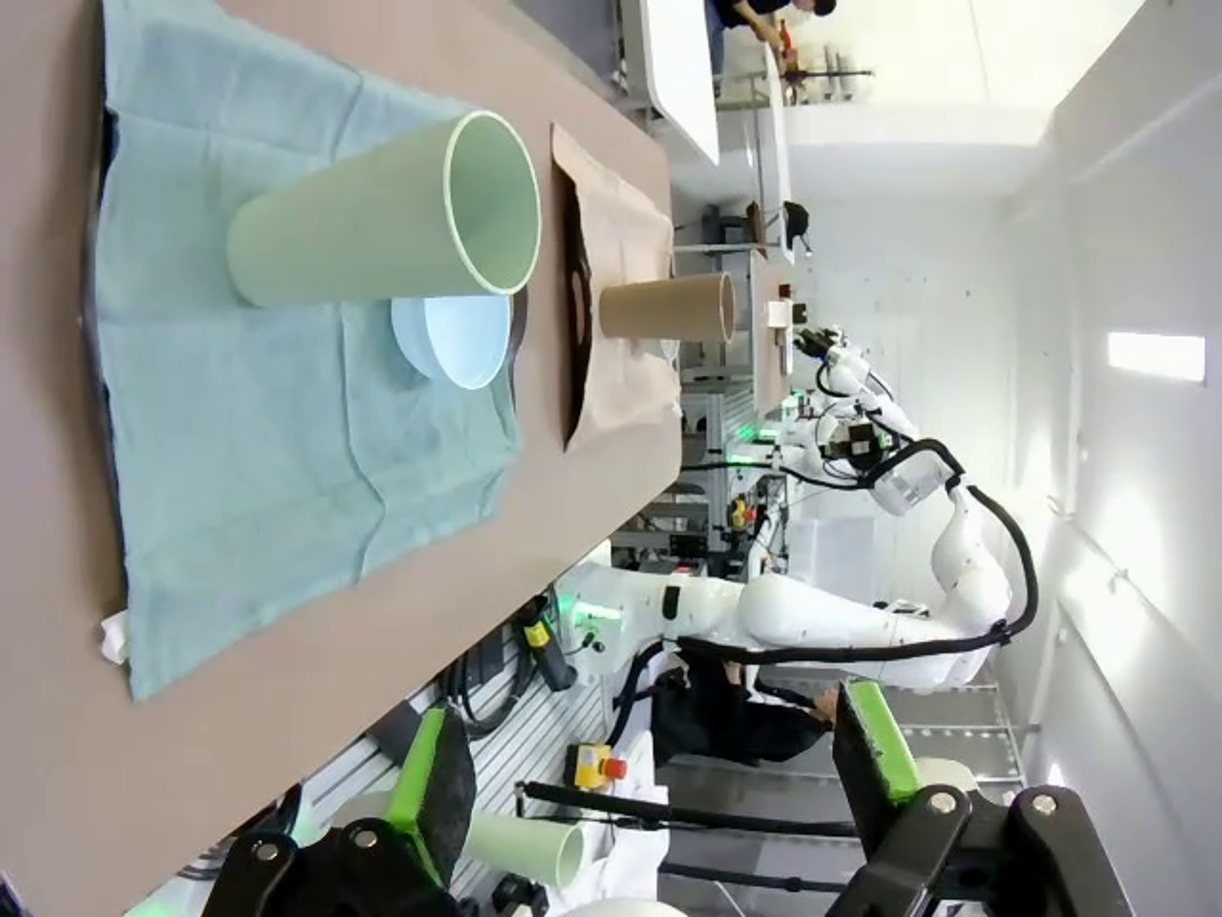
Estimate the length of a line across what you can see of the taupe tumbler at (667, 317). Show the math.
True span: about 7.3 cm
Opposite edges: (667, 279), (667, 339)
Apparent span = 339 - 279 = 60 px
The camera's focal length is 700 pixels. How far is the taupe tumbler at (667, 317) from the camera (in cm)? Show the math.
Depth = focal length * true span / apparent span = 700 * 7.3 / 60 = 85.2 cm
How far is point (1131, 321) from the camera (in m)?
2.519
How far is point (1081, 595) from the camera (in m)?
3.180
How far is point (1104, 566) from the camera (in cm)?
291.0
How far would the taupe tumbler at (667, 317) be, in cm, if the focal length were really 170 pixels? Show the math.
Depth = focal length * true span / apparent span = 170 * 7.3 / 60 = 20.7 cm
